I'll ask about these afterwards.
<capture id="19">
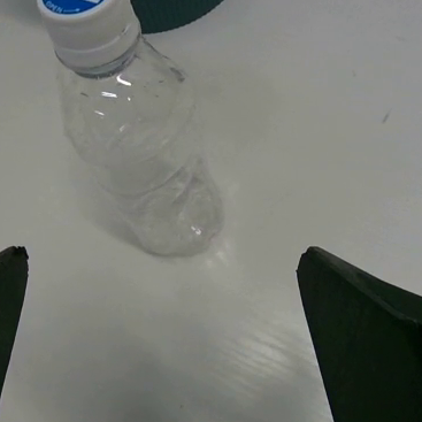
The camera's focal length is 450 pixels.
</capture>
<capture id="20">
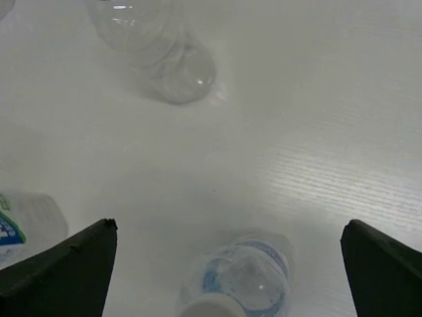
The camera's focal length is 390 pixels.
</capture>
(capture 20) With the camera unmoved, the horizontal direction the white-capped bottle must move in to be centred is right.
